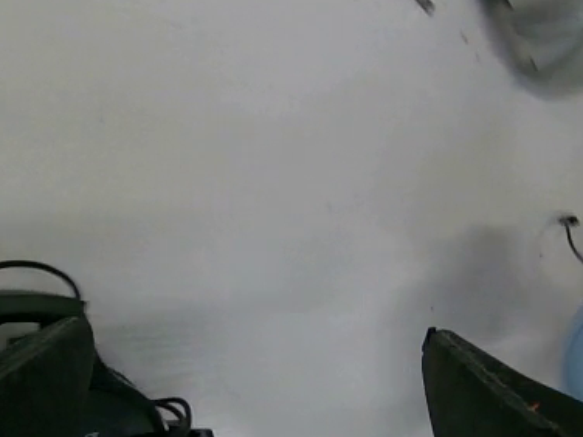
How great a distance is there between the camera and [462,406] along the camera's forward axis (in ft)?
0.38

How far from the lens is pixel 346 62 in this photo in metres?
0.35

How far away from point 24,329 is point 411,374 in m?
0.25

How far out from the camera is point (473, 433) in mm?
107

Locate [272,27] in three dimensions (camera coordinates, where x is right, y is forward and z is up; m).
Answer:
(-0.010, 0.319, 0.097)

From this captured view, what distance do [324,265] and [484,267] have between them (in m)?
0.15

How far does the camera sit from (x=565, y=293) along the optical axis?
0.50m

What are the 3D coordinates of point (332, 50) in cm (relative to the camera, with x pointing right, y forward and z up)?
(2.3, 34.4, 9.2)

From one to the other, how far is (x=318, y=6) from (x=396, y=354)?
0.21 meters

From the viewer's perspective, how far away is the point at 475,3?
42.8 centimetres

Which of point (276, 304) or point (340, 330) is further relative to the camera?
point (340, 330)

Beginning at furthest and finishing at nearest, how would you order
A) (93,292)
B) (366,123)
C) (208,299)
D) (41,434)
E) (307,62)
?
1. (366,123)
2. (307,62)
3. (208,299)
4. (93,292)
5. (41,434)

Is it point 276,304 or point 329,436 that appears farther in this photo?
point 329,436

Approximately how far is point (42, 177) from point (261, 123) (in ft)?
0.37

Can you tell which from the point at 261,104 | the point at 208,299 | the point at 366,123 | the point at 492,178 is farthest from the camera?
the point at 492,178

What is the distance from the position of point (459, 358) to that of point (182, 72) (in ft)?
0.69

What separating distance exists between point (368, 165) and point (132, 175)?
0.480 ft

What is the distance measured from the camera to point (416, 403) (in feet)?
1.25

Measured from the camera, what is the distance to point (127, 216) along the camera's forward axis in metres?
0.27

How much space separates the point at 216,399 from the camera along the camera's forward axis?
0.29 m

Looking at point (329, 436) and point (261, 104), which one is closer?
point (261, 104)

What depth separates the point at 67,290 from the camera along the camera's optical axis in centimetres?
24.7

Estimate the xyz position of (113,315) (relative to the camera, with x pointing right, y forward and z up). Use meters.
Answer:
(-0.077, 0.259, -0.042)
